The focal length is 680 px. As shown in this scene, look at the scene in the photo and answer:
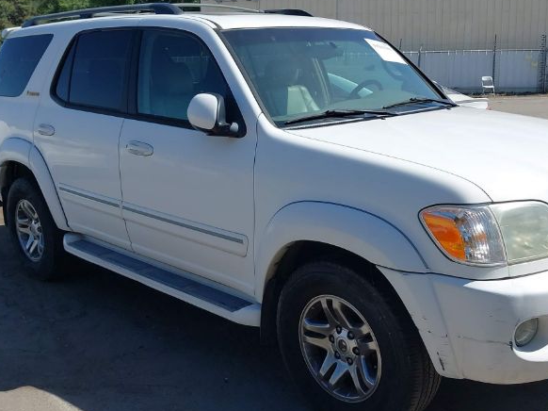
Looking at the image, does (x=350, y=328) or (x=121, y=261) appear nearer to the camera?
(x=350, y=328)

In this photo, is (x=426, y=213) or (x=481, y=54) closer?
(x=426, y=213)

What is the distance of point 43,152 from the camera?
5.31 m

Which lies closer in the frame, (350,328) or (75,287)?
(350,328)

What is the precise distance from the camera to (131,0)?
138 ft

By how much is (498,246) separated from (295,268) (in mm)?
1117

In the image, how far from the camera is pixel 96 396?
388cm

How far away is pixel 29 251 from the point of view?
19.3 feet

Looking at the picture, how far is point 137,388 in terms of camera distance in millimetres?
3942

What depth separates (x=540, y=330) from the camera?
2.79m

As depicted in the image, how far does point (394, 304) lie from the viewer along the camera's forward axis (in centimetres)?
298

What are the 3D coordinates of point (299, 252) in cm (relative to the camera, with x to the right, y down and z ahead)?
(13, 24, 343)

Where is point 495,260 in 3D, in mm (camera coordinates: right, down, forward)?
(904, 225, 2721)

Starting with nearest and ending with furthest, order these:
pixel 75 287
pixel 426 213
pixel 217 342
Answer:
1. pixel 426 213
2. pixel 217 342
3. pixel 75 287

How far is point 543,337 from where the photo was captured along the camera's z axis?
2795 mm

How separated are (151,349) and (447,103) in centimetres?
252

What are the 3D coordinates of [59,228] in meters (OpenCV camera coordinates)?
(-1.67, 0.18, 5.41)

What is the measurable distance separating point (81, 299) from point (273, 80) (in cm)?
259

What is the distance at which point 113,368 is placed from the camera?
166 inches

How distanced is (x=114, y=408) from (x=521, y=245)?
2323mm

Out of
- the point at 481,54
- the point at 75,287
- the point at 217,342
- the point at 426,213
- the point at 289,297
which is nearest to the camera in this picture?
the point at 426,213

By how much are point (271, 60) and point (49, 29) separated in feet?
8.05

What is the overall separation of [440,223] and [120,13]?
341 centimetres
